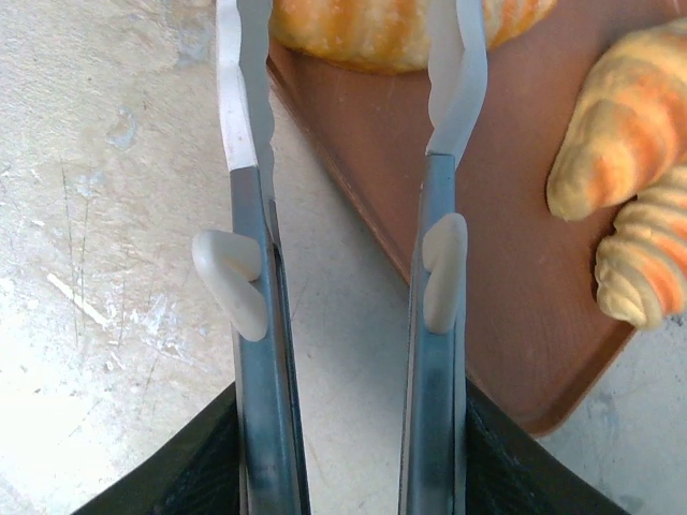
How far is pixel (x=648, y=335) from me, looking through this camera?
30.0 cm
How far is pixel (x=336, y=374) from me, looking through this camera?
20.0 cm
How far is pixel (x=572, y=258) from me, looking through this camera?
25.3 cm
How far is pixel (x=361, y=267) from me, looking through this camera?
19.9 cm
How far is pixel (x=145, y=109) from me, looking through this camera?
15.6 cm
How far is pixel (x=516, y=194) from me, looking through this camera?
23.0 cm
